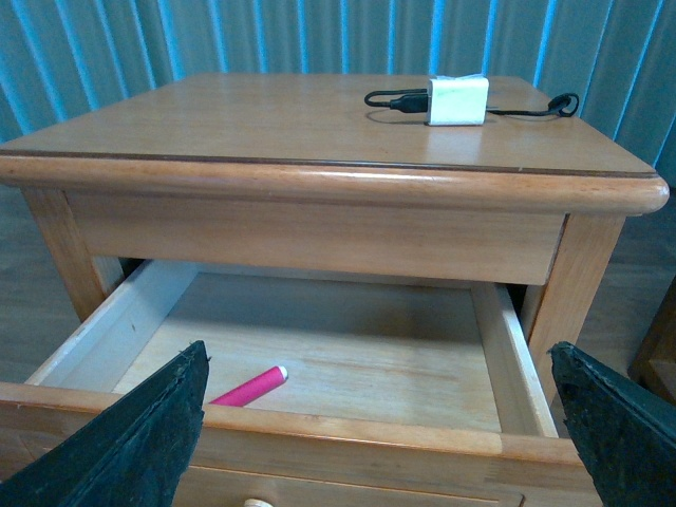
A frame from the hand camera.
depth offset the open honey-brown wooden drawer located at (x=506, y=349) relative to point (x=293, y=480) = 9.9 centimeters
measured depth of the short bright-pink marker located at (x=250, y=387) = 37.4 centimeters
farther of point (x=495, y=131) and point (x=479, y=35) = Point (x=479, y=35)
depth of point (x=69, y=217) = 33.6 centimeters
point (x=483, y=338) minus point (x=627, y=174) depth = 15.6 centimeters
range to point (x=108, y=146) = 32.0 centimeters
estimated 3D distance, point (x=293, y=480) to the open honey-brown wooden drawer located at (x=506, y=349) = 19.8 centimeters
